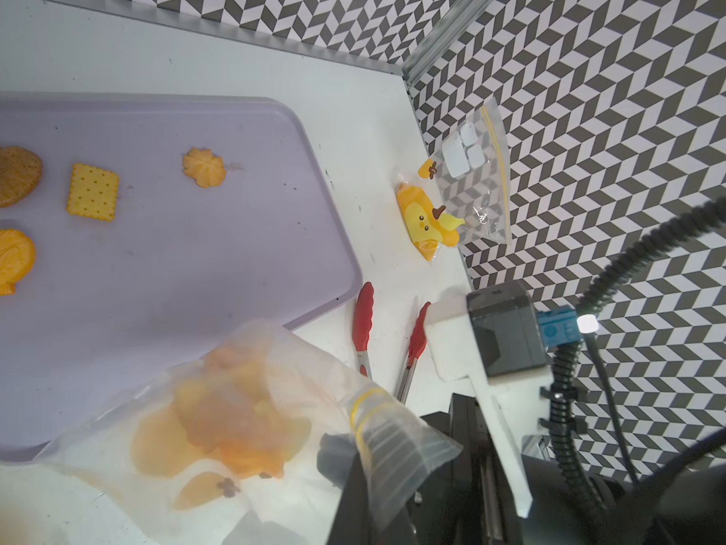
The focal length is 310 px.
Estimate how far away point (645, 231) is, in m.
0.485
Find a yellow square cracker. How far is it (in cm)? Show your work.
Location: (95, 182)
Opposite edges: (89, 216), (97, 167)
Size in pixels = √((97 - 89)² + (216 - 167)²) = 50 px
Actual size ≈ 4.7 cm
Distance = focal length × actual size / size in pixels = 310 × 4.7 / 50 = 29.1 cm
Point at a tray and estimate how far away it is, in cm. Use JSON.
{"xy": [138, 288], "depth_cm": 31.5}
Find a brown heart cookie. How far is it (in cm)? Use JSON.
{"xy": [0, 174], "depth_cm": 26.7}
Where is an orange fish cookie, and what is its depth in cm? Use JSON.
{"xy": [0, 259], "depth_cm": 25.5}
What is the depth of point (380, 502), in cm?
7.2
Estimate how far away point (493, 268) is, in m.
0.684
